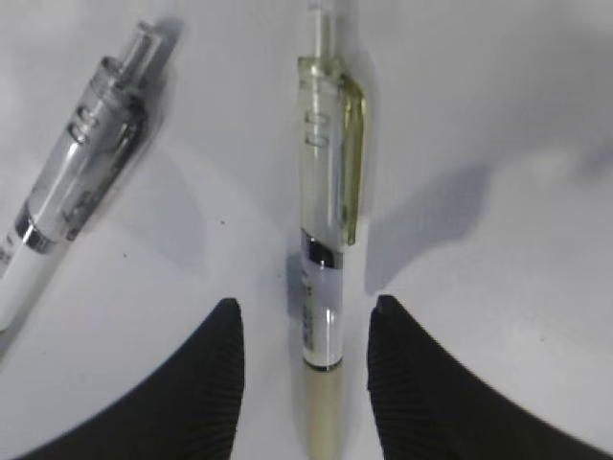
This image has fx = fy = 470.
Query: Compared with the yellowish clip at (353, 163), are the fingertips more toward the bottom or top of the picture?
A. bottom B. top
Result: A.
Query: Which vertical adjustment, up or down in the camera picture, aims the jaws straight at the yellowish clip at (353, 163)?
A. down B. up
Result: B.
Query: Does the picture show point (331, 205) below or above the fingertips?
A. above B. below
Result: A.
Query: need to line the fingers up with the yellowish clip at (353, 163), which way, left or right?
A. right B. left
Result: A.
